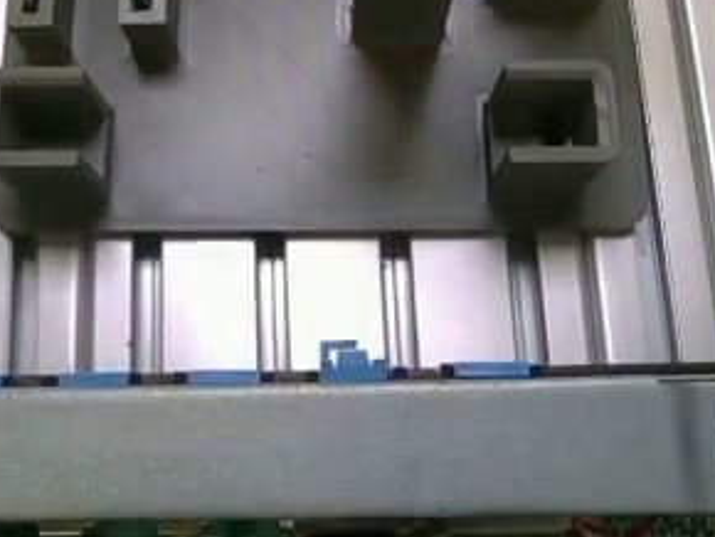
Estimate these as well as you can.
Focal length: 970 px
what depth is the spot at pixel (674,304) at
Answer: 309 mm
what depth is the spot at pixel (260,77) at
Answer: 315 mm
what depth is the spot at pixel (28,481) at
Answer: 123 mm
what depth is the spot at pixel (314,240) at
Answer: 309 mm
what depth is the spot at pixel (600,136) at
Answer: 277 mm
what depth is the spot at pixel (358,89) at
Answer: 316 mm
